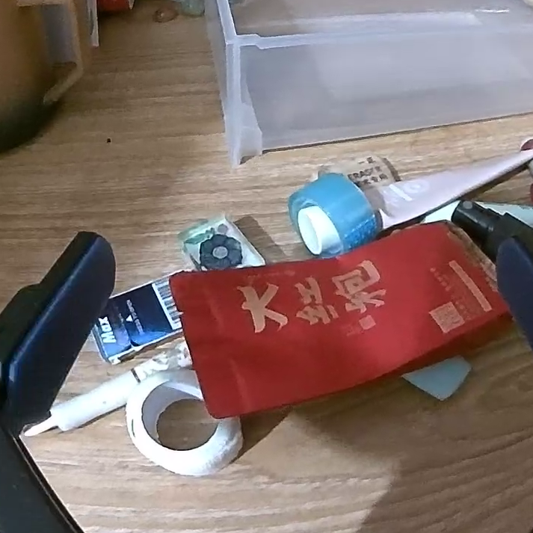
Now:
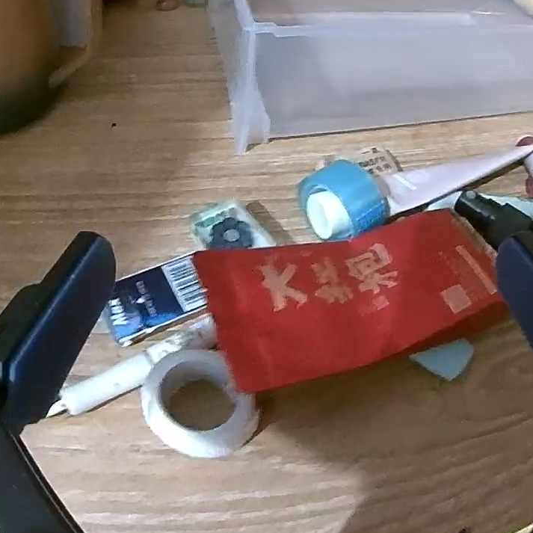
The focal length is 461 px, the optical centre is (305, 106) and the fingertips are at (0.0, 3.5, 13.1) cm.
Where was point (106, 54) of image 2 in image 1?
[102, 69]
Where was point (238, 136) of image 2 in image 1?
[232, 149]
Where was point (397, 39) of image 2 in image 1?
[389, 44]
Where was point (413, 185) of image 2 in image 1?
[410, 195]
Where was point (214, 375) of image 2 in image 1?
[196, 396]
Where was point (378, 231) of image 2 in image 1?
[369, 247]
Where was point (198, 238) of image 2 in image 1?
[187, 256]
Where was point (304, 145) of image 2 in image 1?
[299, 156]
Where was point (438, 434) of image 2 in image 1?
[430, 455]
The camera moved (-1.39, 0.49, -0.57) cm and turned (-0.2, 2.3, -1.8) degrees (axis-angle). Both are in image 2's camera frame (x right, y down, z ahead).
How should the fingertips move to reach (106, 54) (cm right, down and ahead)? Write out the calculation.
Match in image 1: (102, 69)
Lens distortion: noticeable, but triangulation still works here
With the camera's turn undone = (102, 69) rotated by (0.2, -2.3, 1.8) degrees = (81, 60)
Disparity in x = 81 - 106 = -25 px
Pixels from centre = 81 - 305 = -224 px
Depth = (focal length × move right - pixels from centre × move ahead) / disparity = (461 × (-1.39) - (-224) × (-0.57)) / (-25) = (-640.79 - 127.68) / (-25) = -768.47 / (-25) = 30.7 cm
Right of the camera ≈ -14.3 cm
Down from the camera ≈ -3.7 cm
Offset = (right, down, depth) - fingertips = (-14.3, -3.7, 30.7) - (0.0, 3.5, 13.1) = (-14.3, -7.2, 17.6) cm
Between the fingers? no
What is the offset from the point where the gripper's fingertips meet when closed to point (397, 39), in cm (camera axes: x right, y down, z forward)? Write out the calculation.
Match in image 1: (389, 44)
Lens distortion: small
With the camera's turn undone = (389, 44) rotated by (0.2, -2.3, 1.8) degrees = (372, 45)
Disparity in x = 372 - 397 = -25 px
Pixels from centre = 372 - 305 = 67 px
Depth = (focal length × move right - pixels from centre × move ahead) / disparity = (461 × (-1.39) - 67 × (-0.57)) / (-25) = (-640.79 - (-38.19)) / (-25) = -602.6 / (-25) = 24.1 cm
Right of the camera = (x - centre x) × depth / focal length = (397 - 305) × 24.1 / 461 = 4.8 cm
Down from the camera = (y - centre y) × depth / focal length = (39 - 106) × 24.1 / 461 = -3.5 cm
Offset = (right, down, depth) - fingertips = (4.8, -3.5, 24.1) - (0.0, 3.5, 13.1) = (4.8, -7.0, 11.0) cm
Between the fingers? no
